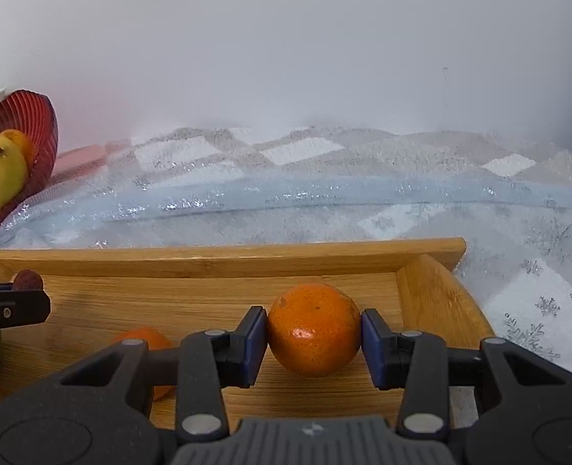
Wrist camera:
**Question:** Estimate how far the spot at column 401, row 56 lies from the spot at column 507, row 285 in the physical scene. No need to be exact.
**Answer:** Around 33 centimetres, point to point.

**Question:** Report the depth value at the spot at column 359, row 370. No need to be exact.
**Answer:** Approximately 17 centimetres.

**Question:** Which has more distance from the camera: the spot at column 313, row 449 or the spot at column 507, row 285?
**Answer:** It would be the spot at column 507, row 285.

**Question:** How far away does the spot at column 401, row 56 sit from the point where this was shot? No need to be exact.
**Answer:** 42 centimetres or so.

